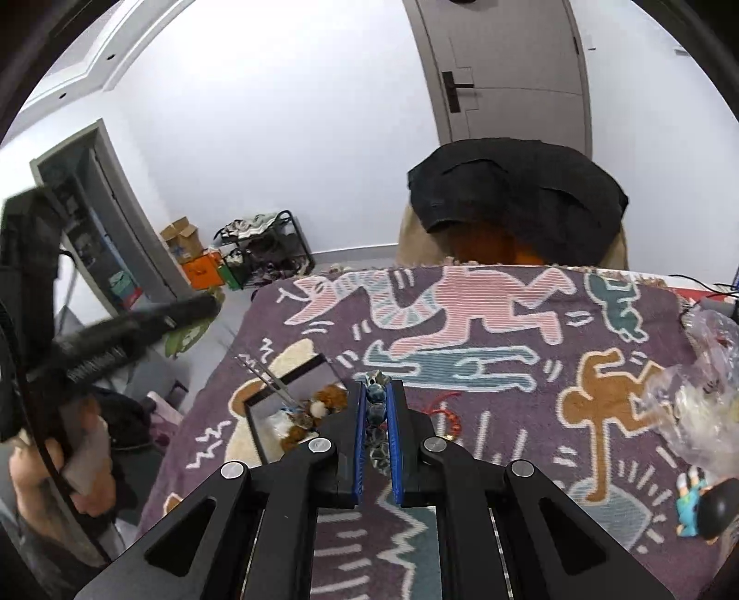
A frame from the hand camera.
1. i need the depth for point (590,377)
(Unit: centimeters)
About 26.0 cm.
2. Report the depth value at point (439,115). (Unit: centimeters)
The camera is 116.5 cm from point (439,115).
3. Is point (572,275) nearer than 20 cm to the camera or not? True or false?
False
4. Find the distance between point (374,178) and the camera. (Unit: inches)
It's 60.1 in away.
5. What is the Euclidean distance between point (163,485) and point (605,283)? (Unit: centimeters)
Just about 70.8 cm.
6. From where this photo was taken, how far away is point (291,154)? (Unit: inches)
Around 58.4 in.
